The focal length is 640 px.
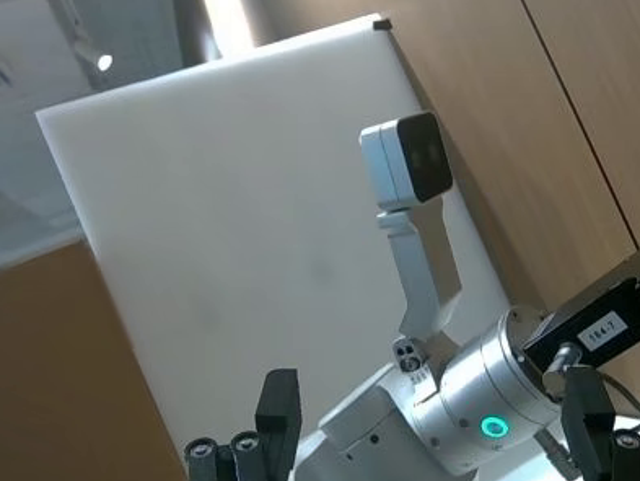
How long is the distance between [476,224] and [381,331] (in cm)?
22.9

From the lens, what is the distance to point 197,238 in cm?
88.9

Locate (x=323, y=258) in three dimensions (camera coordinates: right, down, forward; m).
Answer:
(0.007, 0.026, 0.923)

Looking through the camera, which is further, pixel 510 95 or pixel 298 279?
pixel 298 279

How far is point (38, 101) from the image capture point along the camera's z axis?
3.546 metres

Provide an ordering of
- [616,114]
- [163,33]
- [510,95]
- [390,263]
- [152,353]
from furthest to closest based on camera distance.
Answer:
[163,33] > [390,263] > [152,353] > [510,95] > [616,114]

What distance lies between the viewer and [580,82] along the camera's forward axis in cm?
63.8

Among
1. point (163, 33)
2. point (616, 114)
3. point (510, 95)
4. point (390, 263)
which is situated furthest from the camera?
point (163, 33)

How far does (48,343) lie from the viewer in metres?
0.867

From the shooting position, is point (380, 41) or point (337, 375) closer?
point (337, 375)

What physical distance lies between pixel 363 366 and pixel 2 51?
116.72 inches

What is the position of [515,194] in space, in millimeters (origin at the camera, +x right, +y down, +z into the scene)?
(265, -62, 846)

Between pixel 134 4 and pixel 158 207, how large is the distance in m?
2.803

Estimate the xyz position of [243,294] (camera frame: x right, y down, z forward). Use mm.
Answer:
(-102, 73, 890)

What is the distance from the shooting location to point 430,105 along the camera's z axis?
98.1 cm

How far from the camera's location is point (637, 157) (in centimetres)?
60.0

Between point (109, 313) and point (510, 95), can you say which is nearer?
point (510, 95)

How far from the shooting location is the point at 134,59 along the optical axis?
3650 mm

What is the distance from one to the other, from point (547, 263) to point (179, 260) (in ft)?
1.615

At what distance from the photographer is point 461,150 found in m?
0.943

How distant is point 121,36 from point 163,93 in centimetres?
282.9

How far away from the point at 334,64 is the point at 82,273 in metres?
0.468

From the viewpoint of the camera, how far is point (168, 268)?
2.871ft
